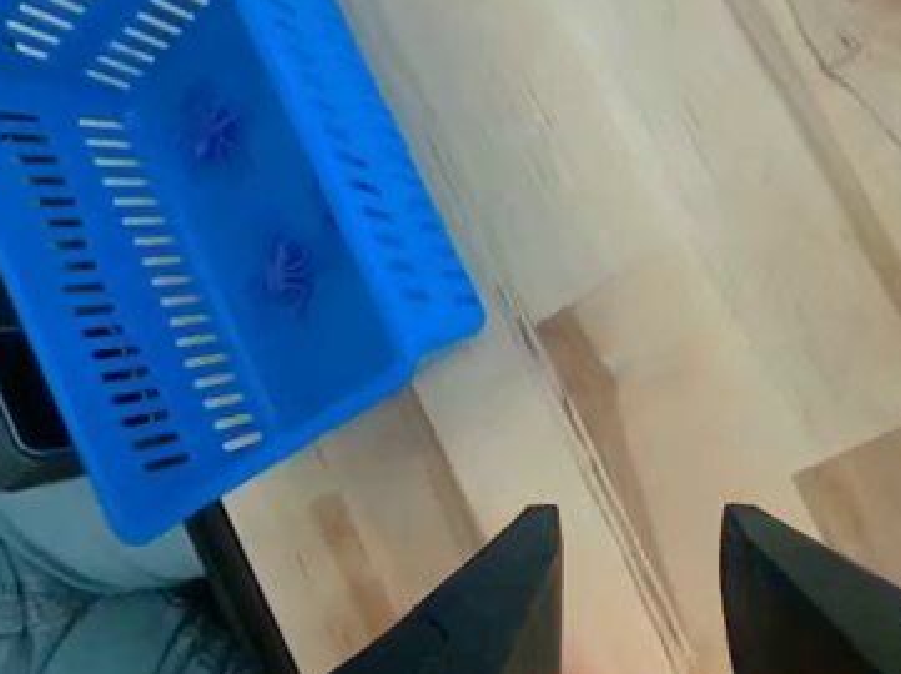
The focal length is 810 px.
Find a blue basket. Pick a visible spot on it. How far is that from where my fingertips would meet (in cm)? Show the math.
Where the fingertips would meet: at (651, 537), depth ≈ 10.9 cm
Blue basket: at (235, 273), depth ≈ 26.0 cm
Forward = object depth - fingertip depth = 26.0 - 10.9 = 15.1 cm
Right of the fingertips ≈ -11.9 cm
Down from the fingertips ≈ -5.9 cm
Straight-line distance = sqrt(forward^2 + right^2 + down^2) = sqrt(15.1^2 + (-11.9)^2 + (-5.9)^2) = 20.1 cm
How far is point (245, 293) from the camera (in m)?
0.259
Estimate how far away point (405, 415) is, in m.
0.243
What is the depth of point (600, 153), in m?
0.204
